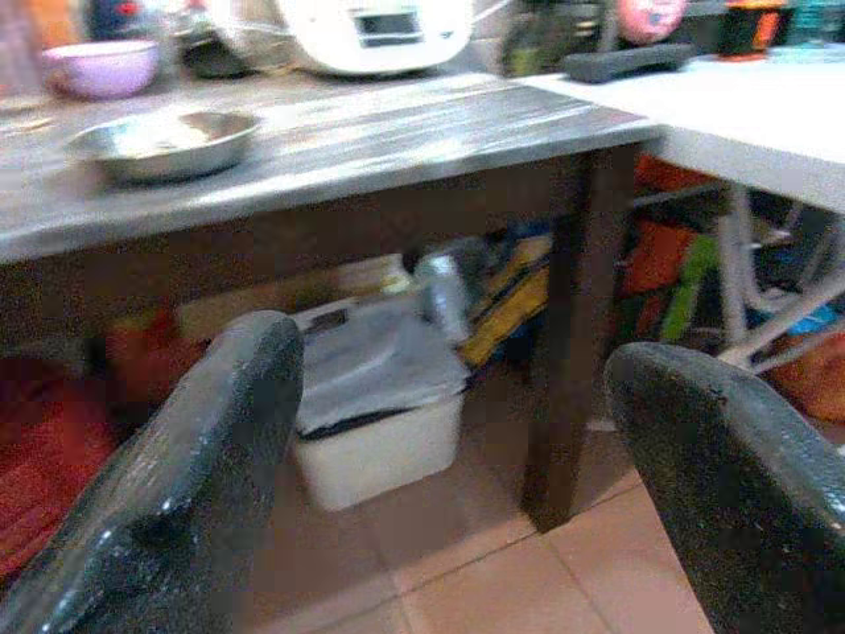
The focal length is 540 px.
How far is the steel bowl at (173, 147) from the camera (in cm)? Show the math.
Physical size ~ 14.8 cm
Opposite edges: (69, 150), (247, 145)
Apparent size = sqrt((247 - 69)**2 + (150 - 145)**2) = 178 px
Distance = focal length * physical size / apparent size = 540 * 14.8 / 178 = 44.9 cm
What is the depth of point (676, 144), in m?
0.576
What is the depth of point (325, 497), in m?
1.001
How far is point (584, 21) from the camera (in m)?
0.929
